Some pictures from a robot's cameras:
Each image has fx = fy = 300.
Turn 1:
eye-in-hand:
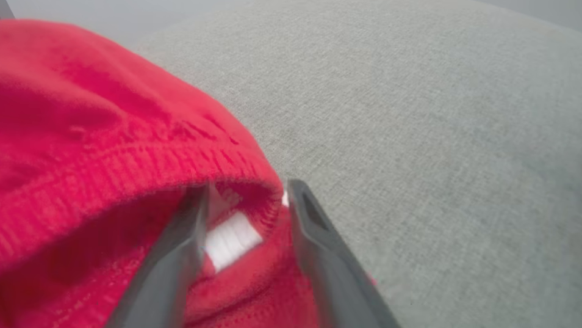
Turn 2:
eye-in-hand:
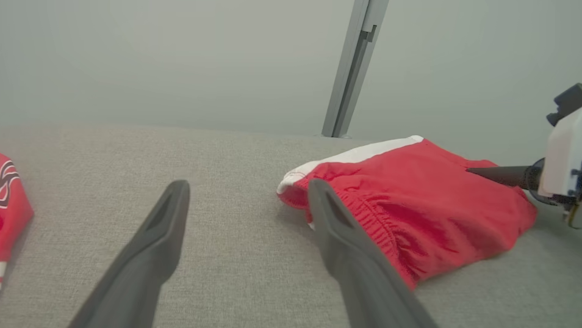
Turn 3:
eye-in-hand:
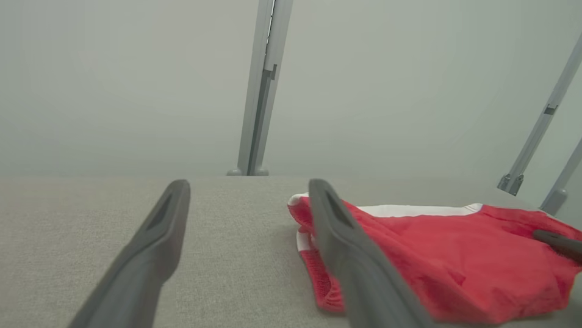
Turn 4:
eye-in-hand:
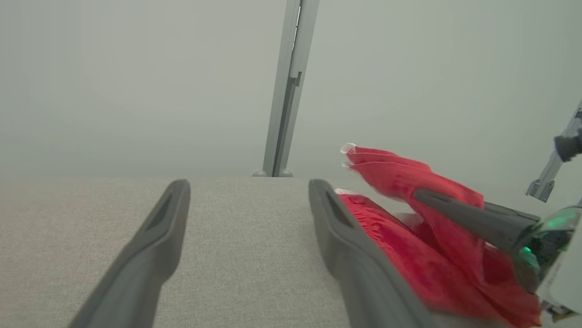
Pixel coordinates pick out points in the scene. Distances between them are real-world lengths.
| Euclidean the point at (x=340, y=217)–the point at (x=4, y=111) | 75.5 cm |
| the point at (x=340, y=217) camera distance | 9.2 cm |
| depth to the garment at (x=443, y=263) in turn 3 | 28.8 cm |
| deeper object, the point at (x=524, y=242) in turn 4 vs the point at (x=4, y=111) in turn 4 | the point at (x=4, y=111) in turn 4 |
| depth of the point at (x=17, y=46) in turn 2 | 53.2 cm |
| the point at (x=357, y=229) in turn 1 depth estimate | 14.2 cm |
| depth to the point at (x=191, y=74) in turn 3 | 60.8 cm |
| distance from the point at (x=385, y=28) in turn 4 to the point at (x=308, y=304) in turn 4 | 68.7 cm |
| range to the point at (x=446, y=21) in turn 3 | 79.4 cm |
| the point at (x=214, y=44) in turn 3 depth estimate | 60.3 cm |
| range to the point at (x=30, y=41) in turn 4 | 50.5 cm |
